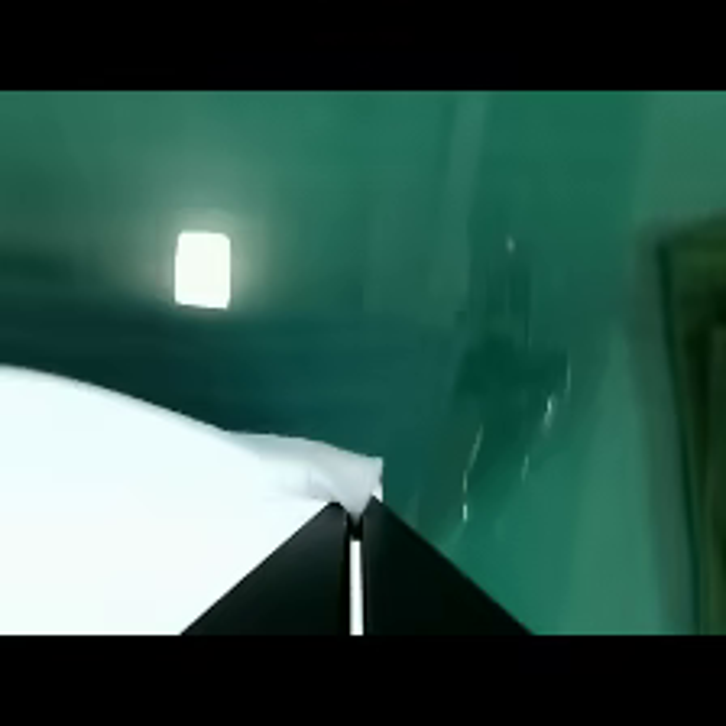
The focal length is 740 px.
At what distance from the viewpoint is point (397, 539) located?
0.140 m

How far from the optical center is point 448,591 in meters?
0.117

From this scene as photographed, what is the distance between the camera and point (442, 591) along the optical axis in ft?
0.383

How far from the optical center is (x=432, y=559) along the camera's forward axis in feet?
0.429

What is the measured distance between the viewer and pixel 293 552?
133 mm
